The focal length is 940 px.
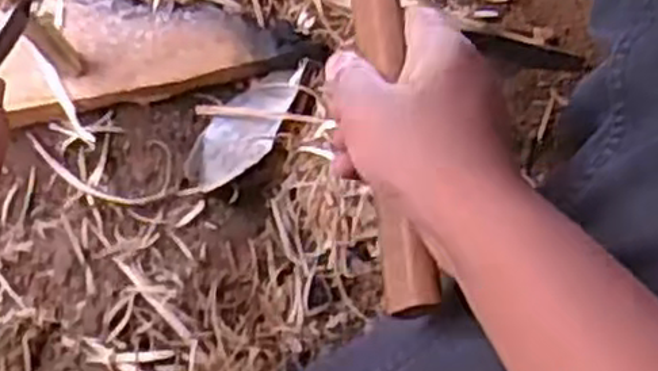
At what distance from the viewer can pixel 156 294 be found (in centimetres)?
54.8

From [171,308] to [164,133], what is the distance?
10.6 centimetres

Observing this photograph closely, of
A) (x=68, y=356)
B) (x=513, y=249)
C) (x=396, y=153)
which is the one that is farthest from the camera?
(x=68, y=356)

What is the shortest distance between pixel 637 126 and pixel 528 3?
0.18 meters

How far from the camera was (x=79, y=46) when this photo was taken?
57.0 centimetres

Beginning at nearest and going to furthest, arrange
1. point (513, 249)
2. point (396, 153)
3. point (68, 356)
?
point (513, 249) → point (396, 153) → point (68, 356)

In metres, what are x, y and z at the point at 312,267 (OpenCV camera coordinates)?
(-0.010, 0.047, 0.546)

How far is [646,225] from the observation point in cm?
38.8

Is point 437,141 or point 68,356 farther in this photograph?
point 68,356

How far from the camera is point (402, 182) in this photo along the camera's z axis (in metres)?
0.39

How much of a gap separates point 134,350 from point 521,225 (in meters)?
0.27

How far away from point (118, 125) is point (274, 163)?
100mm

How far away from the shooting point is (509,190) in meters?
0.36

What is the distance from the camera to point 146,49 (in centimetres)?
56.3

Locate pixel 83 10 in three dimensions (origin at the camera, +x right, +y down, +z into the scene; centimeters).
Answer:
(-15.0, -10.7, 57.1)

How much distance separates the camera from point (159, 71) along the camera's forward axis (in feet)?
1.84

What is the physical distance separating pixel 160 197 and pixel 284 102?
9.4 cm

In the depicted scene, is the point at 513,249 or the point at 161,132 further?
the point at 161,132

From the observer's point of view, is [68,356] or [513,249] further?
[68,356]

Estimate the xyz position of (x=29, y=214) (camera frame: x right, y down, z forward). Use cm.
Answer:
(-17.8, 1.7, 56.2)

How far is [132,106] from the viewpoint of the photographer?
572mm

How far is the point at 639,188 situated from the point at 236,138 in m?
0.25

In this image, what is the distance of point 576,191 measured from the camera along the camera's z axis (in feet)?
1.41
